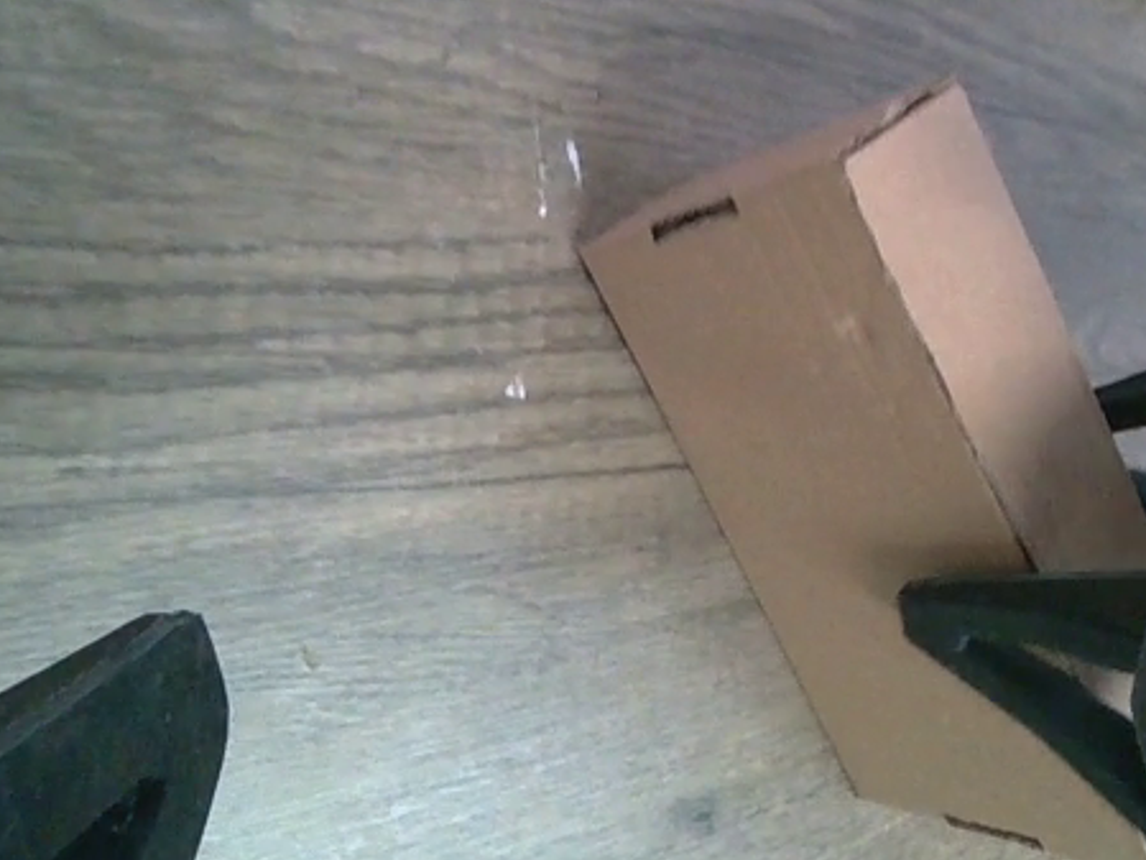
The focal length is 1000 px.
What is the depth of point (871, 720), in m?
0.269
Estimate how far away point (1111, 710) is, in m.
0.206
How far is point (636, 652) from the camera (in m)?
0.256
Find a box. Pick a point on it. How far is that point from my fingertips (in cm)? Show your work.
Where the fingertips would meet: pixel (680, 666), depth ≈ 9.5 cm
Box: pixel (835, 312), depth ≈ 20.7 cm
Ahead = object depth - fingertip depth = 20.7 - 9.5 = 11.2 cm
Right of the fingertips ≈ 3.3 cm
Down from the fingertips ≈ -3.3 cm
Straight-line distance = √(ahead² + right² + down²) = √(11.2² + 3.3² + (-3.3)²) = 12.1 cm
